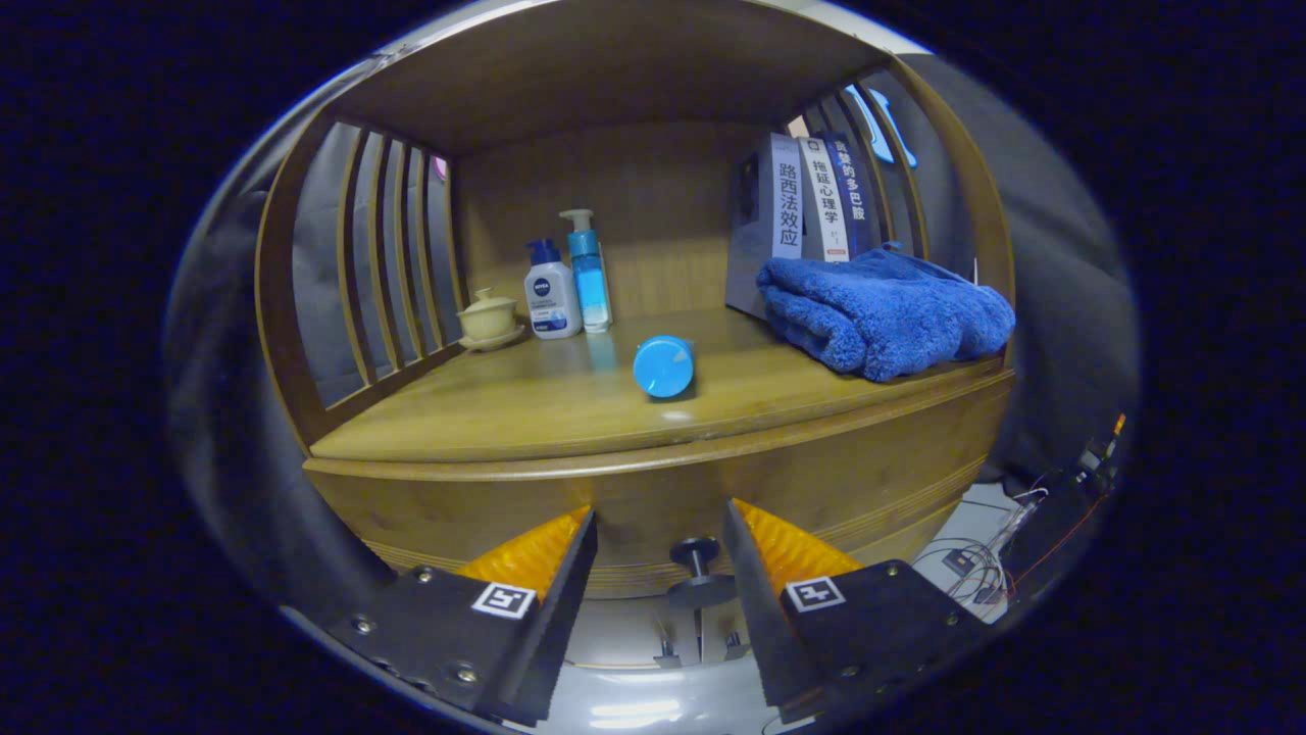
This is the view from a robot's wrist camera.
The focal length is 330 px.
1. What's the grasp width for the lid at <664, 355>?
3.1 centimetres
